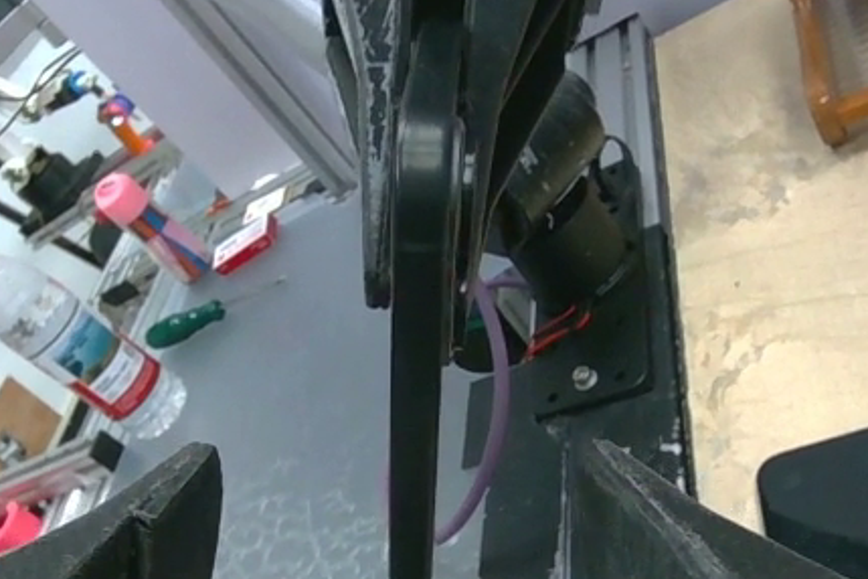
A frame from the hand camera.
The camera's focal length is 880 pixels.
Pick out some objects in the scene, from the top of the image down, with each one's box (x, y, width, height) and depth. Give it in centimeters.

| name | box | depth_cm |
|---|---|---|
| pink bottle | [93, 174, 117, 109] | 82.9 |
| red box | [212, 215, 65, 60] | 86.4 |
| green screwdriver | [146, 277, 139, 73] | 84.1 |

